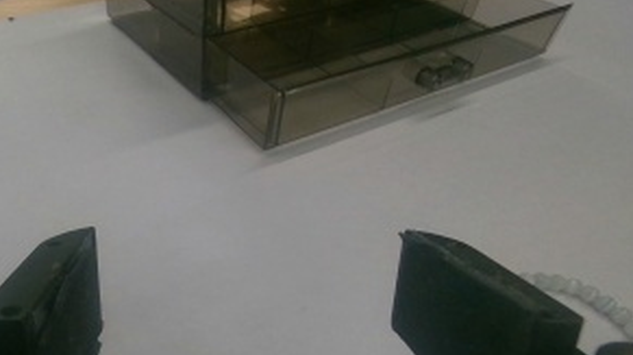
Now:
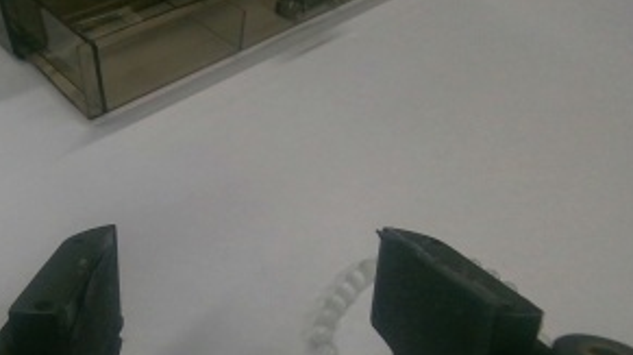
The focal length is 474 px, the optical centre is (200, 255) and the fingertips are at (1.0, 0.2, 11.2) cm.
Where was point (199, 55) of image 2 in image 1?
[347, 110]
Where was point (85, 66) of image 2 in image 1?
[272, 108]
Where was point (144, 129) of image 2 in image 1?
[304, 162]
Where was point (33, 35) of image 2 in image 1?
[220, 84]
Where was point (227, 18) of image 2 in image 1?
[374, 83]
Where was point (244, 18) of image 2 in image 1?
[390, 84]
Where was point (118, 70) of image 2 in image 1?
[289, 115]
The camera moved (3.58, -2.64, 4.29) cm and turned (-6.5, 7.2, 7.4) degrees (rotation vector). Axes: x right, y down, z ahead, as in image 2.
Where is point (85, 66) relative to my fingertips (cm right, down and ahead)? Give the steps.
In image 1: (272, 108)
Lens distortion: small
Without the rotation = (272, 108) rotated by (6.5, -7.2, -7.4) degrees = (190, 44)
Shift in x = 190 - 85 = 105 px
Pixels from centre = 190 - 200 = -10 px
Depth = (focal length * move right - pixels from centre * move ahead) / shift = (474 * 3.58 - (-10) * 4.29) / 105 = (1696.92 - (-42.9)) / 105 = 1739.82 / 105 = 16.6 cm
Right of the camera = (x - centre x) * depth / focal length = (85 - 200) * 16.6 / 474 = -4.0 cm
Down from the camera = (y - centre y) * depth / focal length = (66 - 255) * 16.6 / 474 = -6.6 cm
Offset = (right, down, depth) - fingertips = (-4.0, -6.6, 16.6) - (1.0, 0.2, 11.2) = (-5.0, -6.8, 5.4) cm
Between the fingers? no
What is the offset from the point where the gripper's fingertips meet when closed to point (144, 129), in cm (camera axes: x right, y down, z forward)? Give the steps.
In image 1: (304, 162)
Lens distortion: small
Without the rotation = (304, 162) rotated by (6.5, -7.2, -7.4) degrees = (229, 98)
Shift in x = 229 - 144 = 85 px
Pixels from centre = 229 - 200 = 29 px
Depth = (focal length * move right - pixels from centre * move ahead) / shift = (474 * 3.58 - 29 * 4.29) / 85 = (1696.92 - 124.41) / 85 = 1572.51 / 85 = 18.5 cm
Right of the camera = (x - centre x) * depth / focal length = (144 - 200) * 18.5 / 474 = -2.2 cm
Down from the camera = (y - centre y) * depth / focal length = (129 - 255) * 18.5 / 474 = -4.9 cm
Offset = (right, down, depth) - fingertips = (-2.2, -4.9, 18.5) - (1.0, 0.2, 11.2) = (-3.2, -5.1, 7.3) cm
Between the fingers? no
